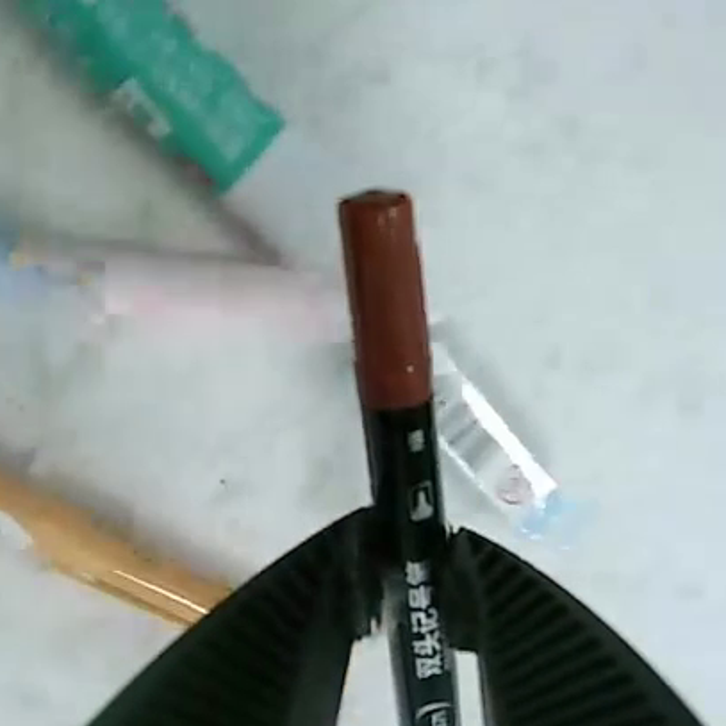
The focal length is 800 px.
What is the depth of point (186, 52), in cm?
15.3
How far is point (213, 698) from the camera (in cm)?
9.1
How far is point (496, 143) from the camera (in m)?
0.19
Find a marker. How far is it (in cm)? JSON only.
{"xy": [377, 223], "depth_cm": 10.7}
